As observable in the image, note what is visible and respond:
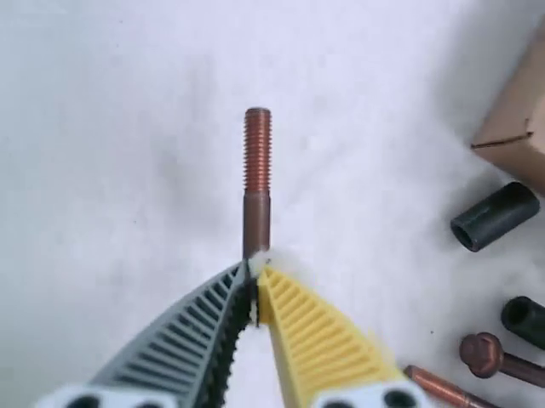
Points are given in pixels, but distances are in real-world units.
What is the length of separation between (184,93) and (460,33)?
147 millimetres

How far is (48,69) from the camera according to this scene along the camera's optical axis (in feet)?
0.621

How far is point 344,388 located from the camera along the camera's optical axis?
3.07 inches

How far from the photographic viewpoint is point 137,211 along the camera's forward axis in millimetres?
188

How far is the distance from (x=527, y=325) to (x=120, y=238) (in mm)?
197

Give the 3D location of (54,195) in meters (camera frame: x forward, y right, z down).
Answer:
(0.186, -0.105, -0.005)

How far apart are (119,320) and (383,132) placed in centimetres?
16.0

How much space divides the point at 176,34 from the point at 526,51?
0.177 meters

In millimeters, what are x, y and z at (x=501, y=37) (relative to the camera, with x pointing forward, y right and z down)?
(203, 120, -89)

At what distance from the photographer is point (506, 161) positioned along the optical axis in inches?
7.12

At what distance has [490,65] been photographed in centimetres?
20.2

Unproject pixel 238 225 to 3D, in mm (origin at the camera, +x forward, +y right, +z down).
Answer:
(190, -17, 10)

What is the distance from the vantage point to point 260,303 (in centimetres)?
11.8

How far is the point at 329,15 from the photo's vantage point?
0.653ft

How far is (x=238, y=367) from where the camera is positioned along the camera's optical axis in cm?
18.7

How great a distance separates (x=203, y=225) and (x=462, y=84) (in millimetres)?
152

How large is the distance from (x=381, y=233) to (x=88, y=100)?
0.521 feet

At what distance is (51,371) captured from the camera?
182mm
